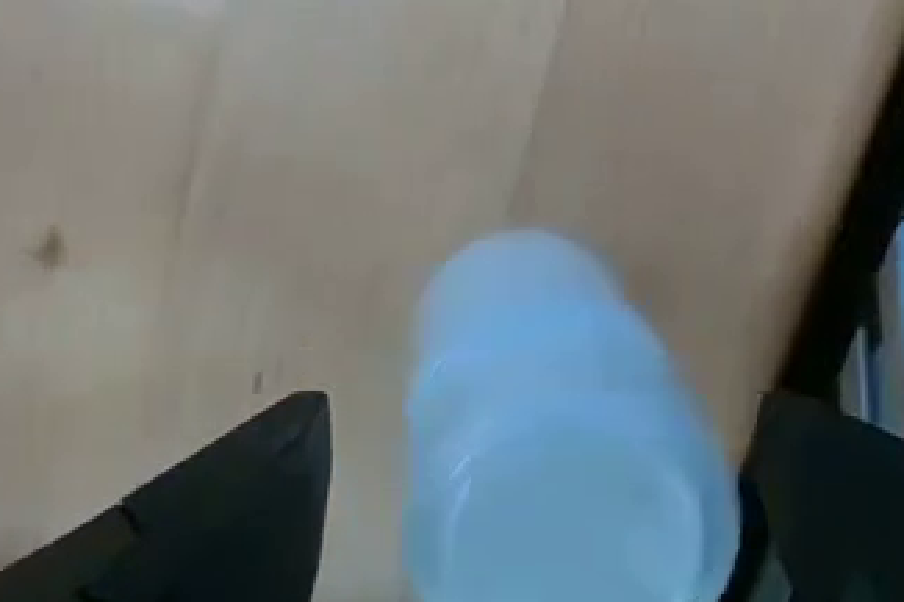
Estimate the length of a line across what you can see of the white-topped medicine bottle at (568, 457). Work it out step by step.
True span ≈ 3.0 cm
Endpoints: (409, 457), (722, 457)
Span in the image = 722 - 409 = 313 px
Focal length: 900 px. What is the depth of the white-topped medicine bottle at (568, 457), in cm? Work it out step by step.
Distance from the camera = focal length * true span / span in the image = 900 * 3.0 / 313 = 8.6 cm
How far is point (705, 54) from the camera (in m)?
0.133
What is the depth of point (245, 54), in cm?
13.2
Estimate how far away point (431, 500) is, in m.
0.083
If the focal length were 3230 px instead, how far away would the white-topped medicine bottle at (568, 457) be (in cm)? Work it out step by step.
Distance from the camera = focal length * true span / span in the image = 3230 * 3.0 / 313 = 31.0 cm
